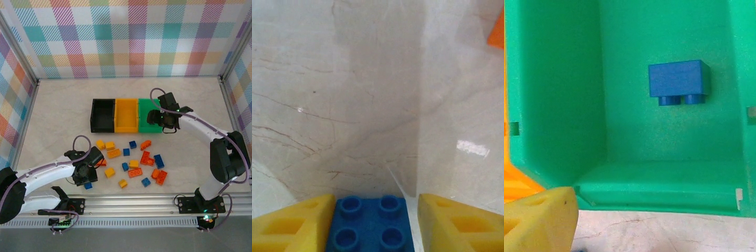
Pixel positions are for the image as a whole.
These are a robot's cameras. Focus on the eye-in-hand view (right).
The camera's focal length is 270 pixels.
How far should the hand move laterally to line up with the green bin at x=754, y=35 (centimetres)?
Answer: Best guess: 3 cm to the right.
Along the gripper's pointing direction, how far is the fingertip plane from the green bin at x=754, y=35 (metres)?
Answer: I'd say 0.03 m.
